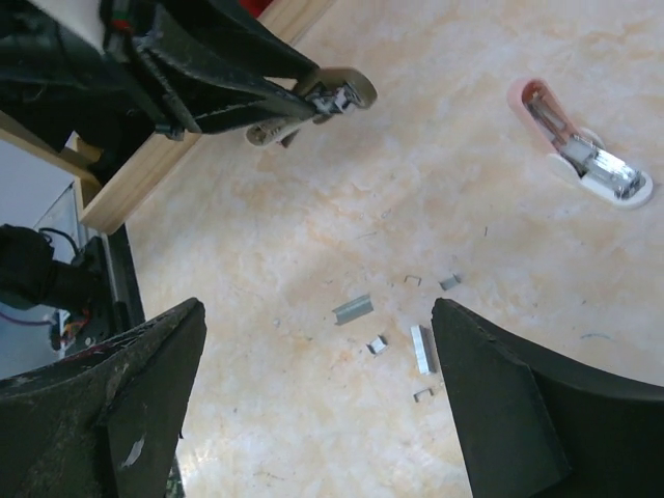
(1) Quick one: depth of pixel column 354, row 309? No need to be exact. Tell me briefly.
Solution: Looks like 14 in.
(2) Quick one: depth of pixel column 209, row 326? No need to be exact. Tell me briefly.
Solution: Looks like 17 in.
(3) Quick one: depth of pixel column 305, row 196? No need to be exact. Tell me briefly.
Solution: Looks like 17 in.
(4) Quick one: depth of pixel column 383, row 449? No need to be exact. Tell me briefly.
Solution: Looks like 12 in.
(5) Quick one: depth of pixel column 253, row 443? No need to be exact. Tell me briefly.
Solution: Looks like 14 in.
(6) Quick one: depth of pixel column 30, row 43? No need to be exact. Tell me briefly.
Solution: Looks like 8 in.
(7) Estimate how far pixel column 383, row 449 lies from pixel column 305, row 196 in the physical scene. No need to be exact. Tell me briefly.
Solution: Just about 10 in.
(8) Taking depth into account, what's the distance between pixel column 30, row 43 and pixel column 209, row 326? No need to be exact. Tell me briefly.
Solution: Approximately 12 in.
